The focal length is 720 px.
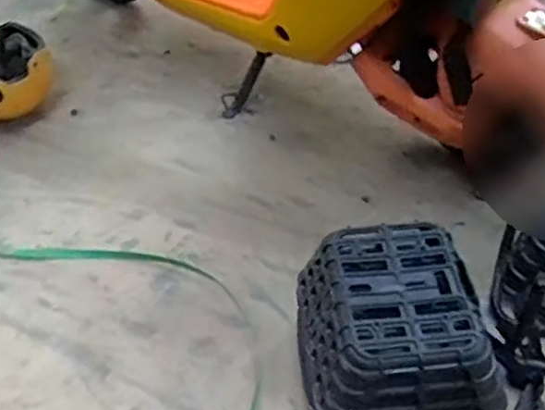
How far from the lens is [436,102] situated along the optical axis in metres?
1.370

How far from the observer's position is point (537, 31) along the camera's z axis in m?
1.258

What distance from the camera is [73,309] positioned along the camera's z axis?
4.029 feet

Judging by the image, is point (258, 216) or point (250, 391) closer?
point (250, 391)

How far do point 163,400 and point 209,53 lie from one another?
99.6cm

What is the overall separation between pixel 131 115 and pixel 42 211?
0.350 metres

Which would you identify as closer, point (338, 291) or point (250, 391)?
point (338, 291)

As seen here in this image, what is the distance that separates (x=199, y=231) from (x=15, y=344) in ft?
1.320

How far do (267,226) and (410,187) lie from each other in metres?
0.331

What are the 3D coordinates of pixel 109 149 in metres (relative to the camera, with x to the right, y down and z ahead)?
(-0.349, -0.118, 1.561)

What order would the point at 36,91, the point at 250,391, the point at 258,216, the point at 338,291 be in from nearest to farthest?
the point at 338,291, the point at 250,391, the point at 258,216, the point at 36,91

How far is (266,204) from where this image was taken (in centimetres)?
144.3

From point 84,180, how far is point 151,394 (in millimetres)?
549

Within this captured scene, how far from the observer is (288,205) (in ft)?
4.677

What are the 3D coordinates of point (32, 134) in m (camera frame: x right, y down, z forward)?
(-0.531, -0.155, 1.617)

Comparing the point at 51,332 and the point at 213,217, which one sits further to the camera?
the point at 213,217

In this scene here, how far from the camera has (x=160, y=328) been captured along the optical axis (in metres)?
1.245

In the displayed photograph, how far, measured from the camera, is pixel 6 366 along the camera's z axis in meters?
1.162

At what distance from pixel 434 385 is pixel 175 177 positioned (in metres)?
0.793

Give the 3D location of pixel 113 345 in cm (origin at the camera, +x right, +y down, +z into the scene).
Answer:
(-26.2, 23.1, 117.7)

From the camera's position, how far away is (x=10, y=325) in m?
1.219

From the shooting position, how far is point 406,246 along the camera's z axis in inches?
42.01

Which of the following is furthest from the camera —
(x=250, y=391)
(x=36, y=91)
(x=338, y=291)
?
(x=36, y=91)
